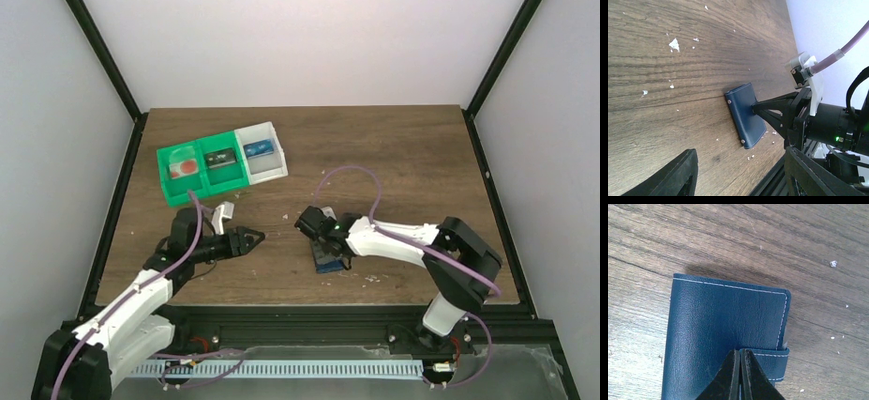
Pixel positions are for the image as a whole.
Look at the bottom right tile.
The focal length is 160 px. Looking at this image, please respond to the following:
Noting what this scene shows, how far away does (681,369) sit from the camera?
9.8 centimetres

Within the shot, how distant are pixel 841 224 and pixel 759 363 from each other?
117 millimetres

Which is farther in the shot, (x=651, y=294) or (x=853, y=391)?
(x=853, y=391)

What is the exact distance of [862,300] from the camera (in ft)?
0.41

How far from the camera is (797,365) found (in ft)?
0.41

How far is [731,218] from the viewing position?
0.11m

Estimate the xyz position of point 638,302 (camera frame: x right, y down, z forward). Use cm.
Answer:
(-6.9, 0.0, 10.9)

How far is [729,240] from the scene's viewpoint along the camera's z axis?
111mm

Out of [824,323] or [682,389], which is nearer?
[682,389]

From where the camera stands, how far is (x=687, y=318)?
0.312 ft

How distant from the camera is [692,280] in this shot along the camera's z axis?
9.2 centimetres

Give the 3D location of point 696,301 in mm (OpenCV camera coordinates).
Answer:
(-24, 0, 94)

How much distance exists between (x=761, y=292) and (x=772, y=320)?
19mm

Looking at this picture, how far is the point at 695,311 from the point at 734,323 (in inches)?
0.98

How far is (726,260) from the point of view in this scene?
0.11 metres

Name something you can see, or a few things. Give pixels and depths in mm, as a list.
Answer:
- card holder [722,322]: 98 mm

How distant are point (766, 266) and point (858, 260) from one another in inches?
2.87
